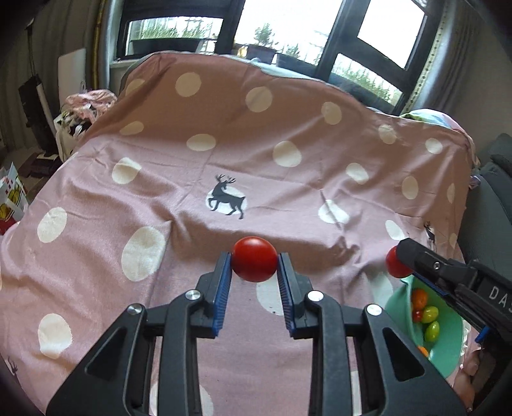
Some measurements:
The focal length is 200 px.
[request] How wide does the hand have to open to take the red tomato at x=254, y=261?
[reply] 27 mm.
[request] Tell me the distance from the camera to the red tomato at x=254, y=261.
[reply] 108 mm.
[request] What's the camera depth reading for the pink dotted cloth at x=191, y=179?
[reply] 334 mm.
